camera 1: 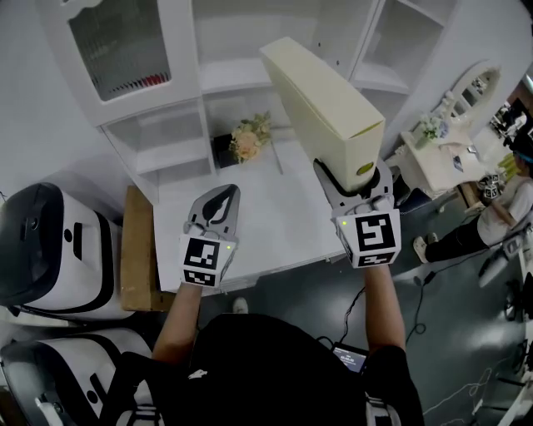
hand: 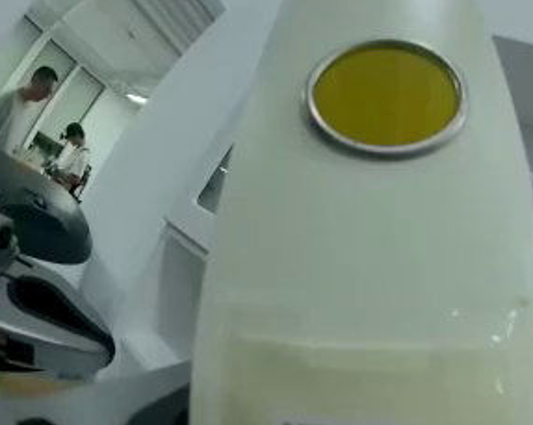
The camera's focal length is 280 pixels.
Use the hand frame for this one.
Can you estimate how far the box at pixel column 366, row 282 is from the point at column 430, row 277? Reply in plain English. Roughly 0.012 m in a straight line.
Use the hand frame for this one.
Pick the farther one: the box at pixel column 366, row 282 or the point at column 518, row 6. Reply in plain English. The point at column 518, row 6 is more distant.
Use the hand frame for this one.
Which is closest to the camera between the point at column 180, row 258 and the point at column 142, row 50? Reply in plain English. the point at column 180, row 258
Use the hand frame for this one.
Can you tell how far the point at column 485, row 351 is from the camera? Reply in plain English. Somewhere near 0.035 m.
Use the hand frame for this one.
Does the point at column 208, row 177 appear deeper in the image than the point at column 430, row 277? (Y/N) Y.
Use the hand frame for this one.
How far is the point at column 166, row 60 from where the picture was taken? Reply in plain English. Looks like 3.235 m.
